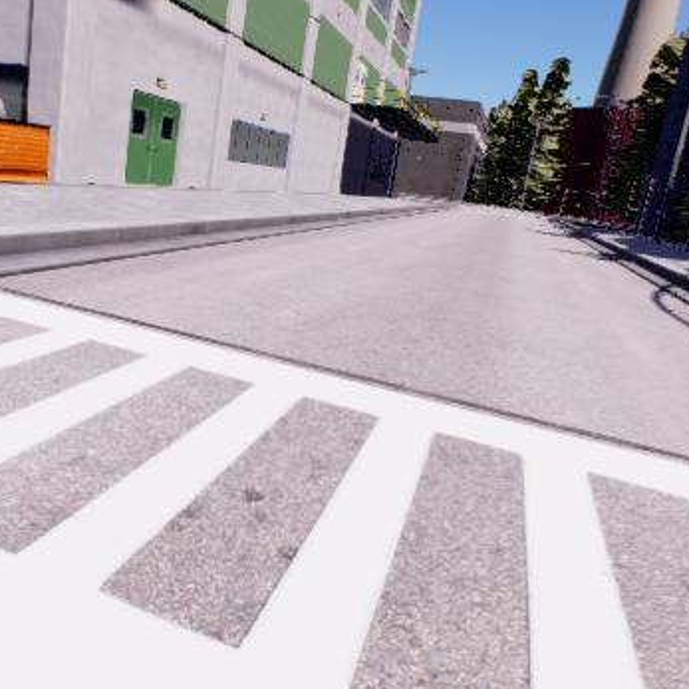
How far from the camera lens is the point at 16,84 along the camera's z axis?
43.8 ft

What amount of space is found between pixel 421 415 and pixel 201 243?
563cm

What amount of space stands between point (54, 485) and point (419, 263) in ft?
29.0

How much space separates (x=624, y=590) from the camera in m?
2.29

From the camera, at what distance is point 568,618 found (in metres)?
2.08

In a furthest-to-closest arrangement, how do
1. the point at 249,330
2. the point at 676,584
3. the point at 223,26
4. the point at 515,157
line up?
the point at 515,157
the point at 223,26
the point at 249,330
the point at 676,584

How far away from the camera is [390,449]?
9.94 feet

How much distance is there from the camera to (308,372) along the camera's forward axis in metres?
3.92

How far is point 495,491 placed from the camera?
2823 mm

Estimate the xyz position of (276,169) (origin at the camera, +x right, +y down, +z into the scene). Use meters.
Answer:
(-3.03, -7.66, 27.03)

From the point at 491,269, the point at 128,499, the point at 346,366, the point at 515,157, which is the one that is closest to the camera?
the point at 128,499

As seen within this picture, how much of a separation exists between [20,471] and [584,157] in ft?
261

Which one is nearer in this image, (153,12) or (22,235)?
(22,235)

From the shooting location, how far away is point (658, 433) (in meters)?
4.00

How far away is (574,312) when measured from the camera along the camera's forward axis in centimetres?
797

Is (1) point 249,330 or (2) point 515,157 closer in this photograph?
(1) point 249,330

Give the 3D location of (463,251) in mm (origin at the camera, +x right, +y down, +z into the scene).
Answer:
(2441, -2039, 13913)

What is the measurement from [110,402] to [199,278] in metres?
3.43

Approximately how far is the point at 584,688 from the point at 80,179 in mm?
14775

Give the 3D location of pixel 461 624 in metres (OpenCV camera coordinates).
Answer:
(0.32, 0.79, 1.94)

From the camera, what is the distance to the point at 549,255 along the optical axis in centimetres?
1643

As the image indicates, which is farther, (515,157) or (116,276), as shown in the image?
(515,157)

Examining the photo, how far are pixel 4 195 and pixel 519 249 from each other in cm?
1226
